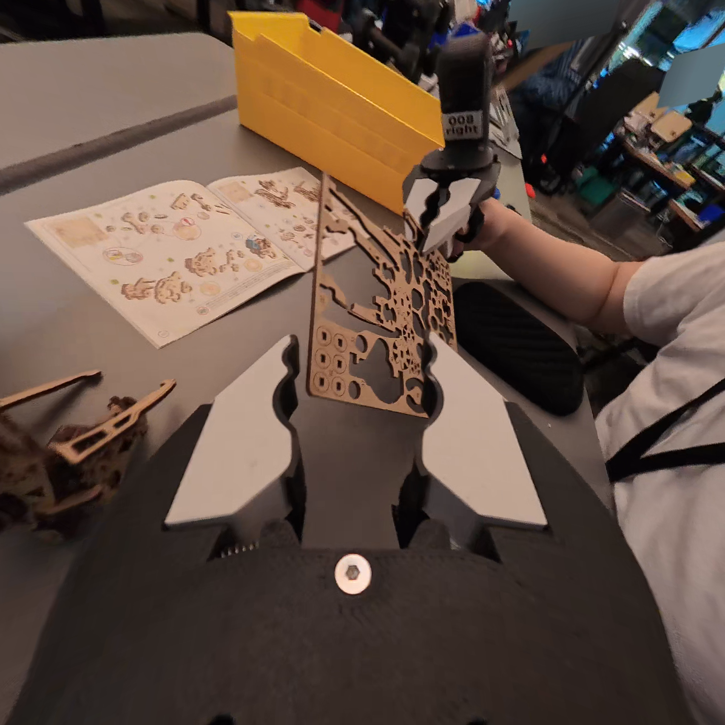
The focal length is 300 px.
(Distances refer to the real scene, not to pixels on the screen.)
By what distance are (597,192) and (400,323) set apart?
525.2 centimetres

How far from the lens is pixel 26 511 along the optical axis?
12.3 centimetres

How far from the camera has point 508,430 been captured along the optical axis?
0.082m

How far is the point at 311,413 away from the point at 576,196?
525.6 cm

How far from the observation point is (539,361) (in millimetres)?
342

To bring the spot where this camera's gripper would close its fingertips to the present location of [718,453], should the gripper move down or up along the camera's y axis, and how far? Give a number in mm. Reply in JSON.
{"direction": "down", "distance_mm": 87}

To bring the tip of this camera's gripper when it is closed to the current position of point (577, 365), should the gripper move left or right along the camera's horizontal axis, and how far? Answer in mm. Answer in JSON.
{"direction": "right", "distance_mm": 261}

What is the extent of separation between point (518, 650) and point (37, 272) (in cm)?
30.8

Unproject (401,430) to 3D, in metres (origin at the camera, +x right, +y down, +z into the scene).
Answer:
(0.031, 0.055, 0.246)

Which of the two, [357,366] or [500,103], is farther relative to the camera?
[500,103]

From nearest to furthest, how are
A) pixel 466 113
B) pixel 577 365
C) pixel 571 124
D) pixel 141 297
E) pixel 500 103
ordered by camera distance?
pixel 141 297 < pixel 466 113 < pixel 577 365 < pixel 500 103 < pixel 571 124

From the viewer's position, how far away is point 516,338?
35.0cm

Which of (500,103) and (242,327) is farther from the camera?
(500,103)

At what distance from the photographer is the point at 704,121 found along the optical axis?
3.869 metres

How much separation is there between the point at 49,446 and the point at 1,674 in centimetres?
9.1

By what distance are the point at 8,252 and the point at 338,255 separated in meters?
0.256

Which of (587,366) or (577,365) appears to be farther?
(587,366)

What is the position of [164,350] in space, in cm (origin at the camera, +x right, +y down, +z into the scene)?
(-13.6, -0.8, 20.9)

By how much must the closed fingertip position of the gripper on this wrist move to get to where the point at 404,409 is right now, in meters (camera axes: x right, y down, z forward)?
(0.027, 0.044, 0.041)

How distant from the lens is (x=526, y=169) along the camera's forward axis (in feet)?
5.796

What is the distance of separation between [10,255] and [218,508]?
270 millimetres

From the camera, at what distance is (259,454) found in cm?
7.6

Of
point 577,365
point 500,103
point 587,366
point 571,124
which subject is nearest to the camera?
point 577,365

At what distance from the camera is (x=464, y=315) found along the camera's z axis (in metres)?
0.341

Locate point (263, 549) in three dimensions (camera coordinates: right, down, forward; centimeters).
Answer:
(-1.8, 3.3, 5.4)

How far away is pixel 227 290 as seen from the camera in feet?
0.825

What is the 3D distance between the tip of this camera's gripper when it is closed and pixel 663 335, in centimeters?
44.2
